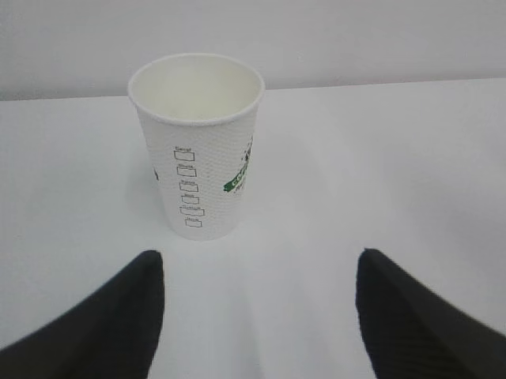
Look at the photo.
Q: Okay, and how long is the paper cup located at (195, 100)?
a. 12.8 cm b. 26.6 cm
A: a. 12.8 cm
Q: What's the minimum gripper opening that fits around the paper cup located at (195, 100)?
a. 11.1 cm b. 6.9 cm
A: b. 6.9 cm
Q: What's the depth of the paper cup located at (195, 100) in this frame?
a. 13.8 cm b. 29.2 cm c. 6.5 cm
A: b. 29.2 cm
